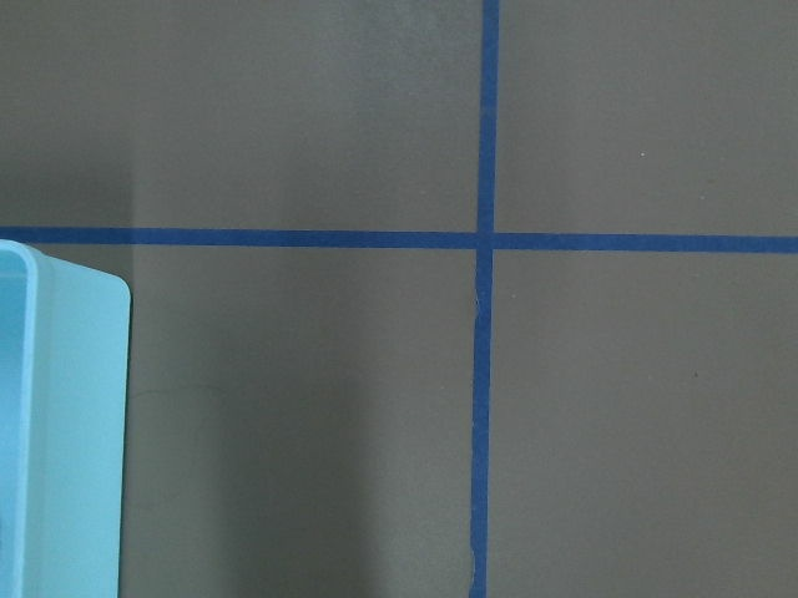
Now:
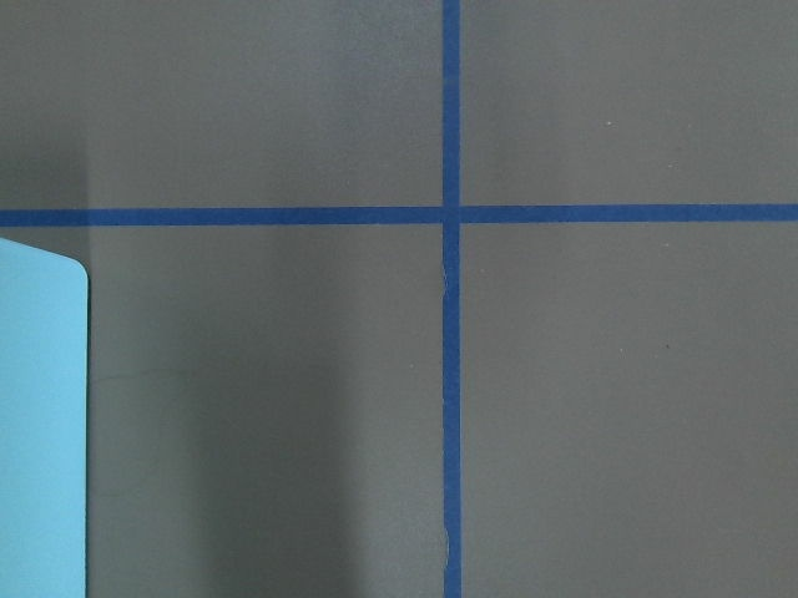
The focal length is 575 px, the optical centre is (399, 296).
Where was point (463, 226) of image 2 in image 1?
[496, 252]
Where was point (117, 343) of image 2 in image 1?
[157, 358]
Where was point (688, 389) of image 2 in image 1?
[716, 418]
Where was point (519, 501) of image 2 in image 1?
[546, 525]
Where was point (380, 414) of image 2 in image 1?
[411, 435]
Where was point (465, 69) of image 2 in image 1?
[502, 99]
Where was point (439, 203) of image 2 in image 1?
[473, 229]
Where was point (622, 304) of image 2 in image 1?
[652, 333]
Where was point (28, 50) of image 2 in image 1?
[79, 73]
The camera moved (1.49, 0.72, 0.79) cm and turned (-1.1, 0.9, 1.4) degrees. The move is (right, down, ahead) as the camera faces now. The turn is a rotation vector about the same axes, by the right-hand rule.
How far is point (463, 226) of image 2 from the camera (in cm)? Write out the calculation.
In image 1: (496, 252)
Lens distortion: small
Without the rotation = (496, 252) rotated by (1.1, -0.9, -1.4) degrees = (486, 239)
Shift in x = 486 - 463 = 23 px
Pixels from centre = 486 - 399 = 87 px
Depth = (focal length * move right - pixels from centre * move ahead) / shift = (575 * 1.49 - 87 * 0.79) / 23 = (856.75 - 68.73) / 23 = 788.02 / 23 = 34.3 cm
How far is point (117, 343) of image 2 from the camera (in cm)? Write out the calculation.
In image 1: (157, 358)
Lens distortion: small
Without the rotation = (157, 358) rotated by (1.1, -0.9, -1.4) degrees = (148, 353)
Shift in x = 148 - 117 = 31 px
Pixels from centre = 148 - 399 = -251 px
Depth = (focal length * move right - pixels from centre * move ahead) / shift = (575 * 1.49 - (-251) * 0.79) / 31 = (856.75 - (-198.29)) / 31 = 1055.04 / 31 = 34.0 cm
